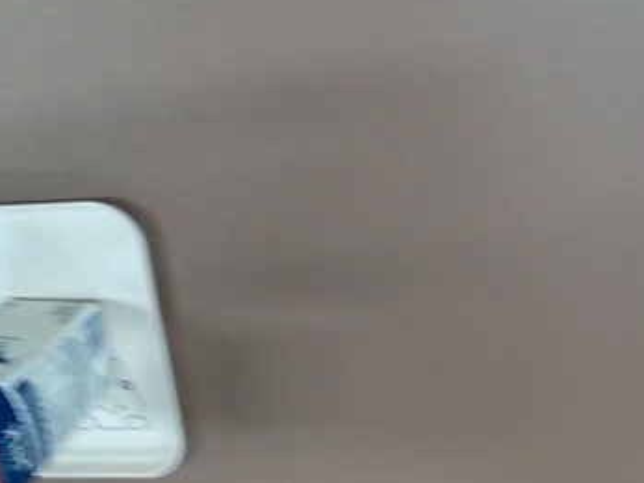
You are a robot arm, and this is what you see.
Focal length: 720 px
### Pick the farther one: point 539,168 or the tray located at 30,257.
(A) the tray located at 30,257
(B) point 539,168
A

### closer to camera: point 206,385 or point 448,214?
(A) point 448,214
(B) point 206,385
A

### Can you tell how far point 520,298 is from the camera?
(A) 4.6cm
(B) 21.8cm
(C) 10.0cm
(D) 47.7cm
D

### How far away does point 156,101 sit from the point where this was shot?
(A) 30.0cm
(B) 48.5cm
B

### How far is it from the tray located at 30,257 over to point 498,283?
(A) 18.7cm
(B) 10.7cm
(C) 32.8cm
(D) 57.3cm
C

